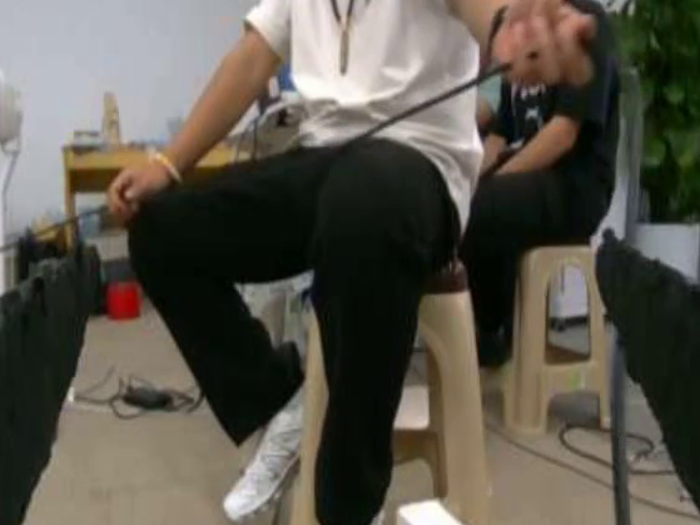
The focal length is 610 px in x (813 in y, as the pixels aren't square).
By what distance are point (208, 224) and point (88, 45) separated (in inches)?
141.43

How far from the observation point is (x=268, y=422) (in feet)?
3.857

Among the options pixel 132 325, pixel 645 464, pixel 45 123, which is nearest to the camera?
pixel 645 464

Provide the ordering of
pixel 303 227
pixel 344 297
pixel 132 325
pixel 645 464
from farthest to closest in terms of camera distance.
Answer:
pixel 132 325
pixel 645 464
pixel 303 227
pixel 344 297

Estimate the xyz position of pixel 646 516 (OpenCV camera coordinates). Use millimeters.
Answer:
(657, 424, 1407)

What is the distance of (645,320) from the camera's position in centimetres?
10.8

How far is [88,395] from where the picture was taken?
6.987ft

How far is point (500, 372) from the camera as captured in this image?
7.451ft

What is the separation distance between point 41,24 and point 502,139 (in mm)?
3371

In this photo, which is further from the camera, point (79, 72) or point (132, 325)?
point (79, 72)

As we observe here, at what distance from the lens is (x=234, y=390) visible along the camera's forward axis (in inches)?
45.21

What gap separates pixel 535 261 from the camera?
6.202 feet

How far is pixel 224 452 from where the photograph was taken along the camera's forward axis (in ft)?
5.598

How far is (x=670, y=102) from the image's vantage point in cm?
327.0

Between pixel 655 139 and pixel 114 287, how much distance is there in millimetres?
2864

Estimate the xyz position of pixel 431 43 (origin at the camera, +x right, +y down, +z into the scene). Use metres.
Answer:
(0.138, -0.284, 1.064)

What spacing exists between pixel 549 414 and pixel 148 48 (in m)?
3.470

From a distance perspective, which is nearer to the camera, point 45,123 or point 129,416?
point 129,416

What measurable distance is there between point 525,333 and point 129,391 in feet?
4.376

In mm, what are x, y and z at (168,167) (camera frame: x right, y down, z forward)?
(-360, -143, 1186)

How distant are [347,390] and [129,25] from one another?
3.999 meters

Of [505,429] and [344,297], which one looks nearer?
[344,297]

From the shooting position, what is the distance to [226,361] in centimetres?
114.3
